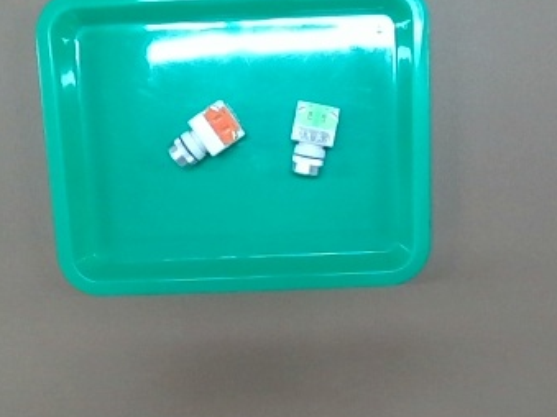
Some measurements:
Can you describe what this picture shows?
A green tray on a plain brownish-grey surface holds two small whitish parts, one with an orange section and the other with a light green section.

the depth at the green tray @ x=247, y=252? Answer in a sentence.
It's about 23.2 inches away.

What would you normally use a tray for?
A tray is normally used for holding or carrying items together.

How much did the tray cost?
Can't tell from the photo.

